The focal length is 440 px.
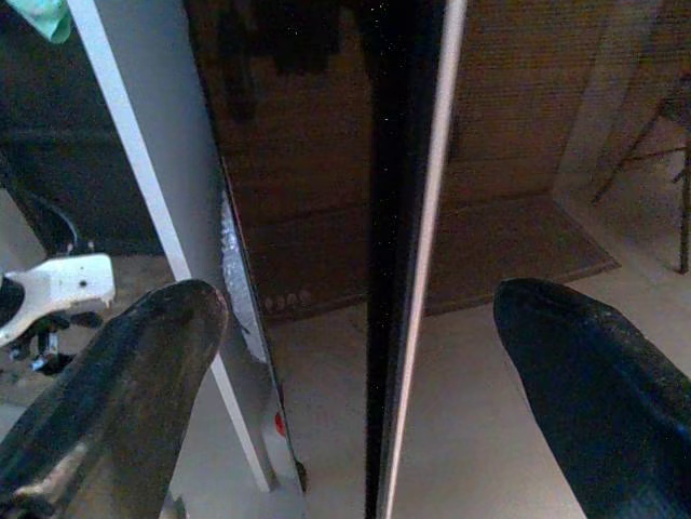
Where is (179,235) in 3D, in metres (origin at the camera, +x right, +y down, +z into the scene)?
(-0.161, -0.019, 0.423)

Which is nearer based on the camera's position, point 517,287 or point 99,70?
point 517,287

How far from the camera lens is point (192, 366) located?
0.275 ft

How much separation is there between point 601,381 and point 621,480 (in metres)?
0.014

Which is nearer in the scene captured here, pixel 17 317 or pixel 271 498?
pixel 17 317

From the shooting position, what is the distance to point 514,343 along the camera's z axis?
9.4 cm

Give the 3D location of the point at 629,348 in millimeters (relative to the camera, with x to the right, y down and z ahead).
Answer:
(44, 14, 67)

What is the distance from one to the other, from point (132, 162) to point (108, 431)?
36.4 cm

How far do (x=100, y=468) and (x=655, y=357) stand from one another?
0.080 meters

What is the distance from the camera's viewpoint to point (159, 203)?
39.5 cm

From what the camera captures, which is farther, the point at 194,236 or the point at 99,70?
the point at 194,236

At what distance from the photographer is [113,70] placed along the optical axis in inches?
12.76

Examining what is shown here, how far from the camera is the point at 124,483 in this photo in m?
0.061

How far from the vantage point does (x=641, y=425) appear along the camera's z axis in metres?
0.060

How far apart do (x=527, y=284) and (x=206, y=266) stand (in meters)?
0.432

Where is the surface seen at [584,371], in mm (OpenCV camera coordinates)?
(39, 19, 71)

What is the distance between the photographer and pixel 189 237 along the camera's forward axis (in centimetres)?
44.3

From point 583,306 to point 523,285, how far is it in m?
0.016

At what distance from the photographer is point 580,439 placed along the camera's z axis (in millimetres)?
72

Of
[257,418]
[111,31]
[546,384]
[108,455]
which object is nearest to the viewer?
[108,455]

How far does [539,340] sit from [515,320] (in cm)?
1.0

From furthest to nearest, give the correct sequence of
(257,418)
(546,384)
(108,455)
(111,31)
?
(257,418) > (111,31) > (546,384) > (108,455)

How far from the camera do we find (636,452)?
2.38 inches
